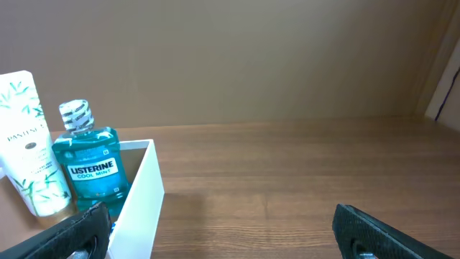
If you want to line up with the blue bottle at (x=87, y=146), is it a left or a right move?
left
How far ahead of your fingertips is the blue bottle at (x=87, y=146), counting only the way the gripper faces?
approx. 17.8 cm
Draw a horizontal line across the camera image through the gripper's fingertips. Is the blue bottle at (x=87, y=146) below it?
no
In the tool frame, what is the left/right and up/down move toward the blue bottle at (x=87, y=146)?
17.5 cm to the left; 6.8 cm down
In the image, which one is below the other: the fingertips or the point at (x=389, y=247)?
the point at (x=389, y=247)
